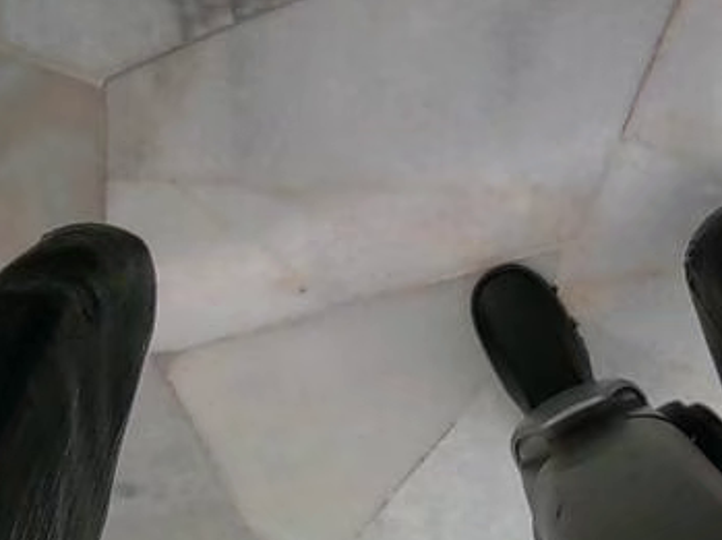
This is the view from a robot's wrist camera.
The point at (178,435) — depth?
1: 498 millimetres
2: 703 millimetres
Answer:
2
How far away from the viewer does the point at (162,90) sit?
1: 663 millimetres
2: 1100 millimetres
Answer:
1
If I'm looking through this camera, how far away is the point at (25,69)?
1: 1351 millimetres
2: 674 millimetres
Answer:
2
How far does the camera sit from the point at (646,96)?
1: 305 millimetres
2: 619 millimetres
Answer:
2
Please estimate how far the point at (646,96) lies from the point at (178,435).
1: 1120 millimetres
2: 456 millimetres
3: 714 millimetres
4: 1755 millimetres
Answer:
2
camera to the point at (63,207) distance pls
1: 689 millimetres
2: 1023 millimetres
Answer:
1
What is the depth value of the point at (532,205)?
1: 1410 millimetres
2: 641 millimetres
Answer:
2
